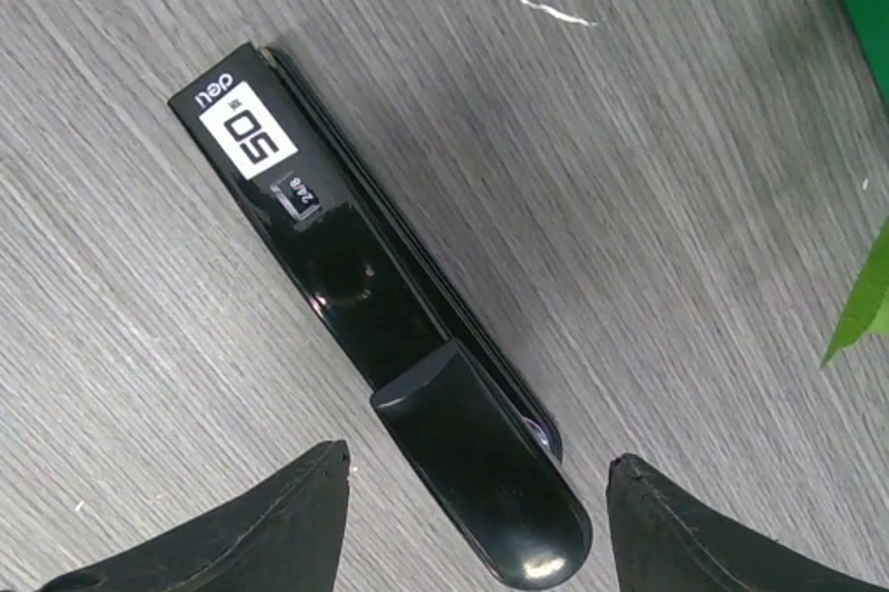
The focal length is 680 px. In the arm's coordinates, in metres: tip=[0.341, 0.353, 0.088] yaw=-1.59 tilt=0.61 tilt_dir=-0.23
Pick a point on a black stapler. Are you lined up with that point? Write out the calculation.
Black stapler: at (401, 378)
Where the gripper would land if lowered vertically: (472, 451)
Error right in the image ≈ -0.016 m
Error up in the image ≈ 0.016 m
Image right, in the arm's axes = (cos(yaw), sin(yaw)) = (cos(-1.59), sin(-1.59)) = (-0.019, -1.000)
Image up, in the arm's axes = (-sin(yaw), cos(yaw)) = (1.000, -0.019)
Move = error right × image right + error up × image up = -0.016 × (-0.019, -1.000) + 0.016 × (1.000, -0.019) = (0.016, 0.016) m
Goal = tip + move = (0.341, 0.353) + (0.016, 0.016) = (0.357, 0.369) m
Distance to move = √(0.016² + 0.016²) = 0.023 m
Lined up (within 0.02 m)? 0.023 ≥ 0.02, so no
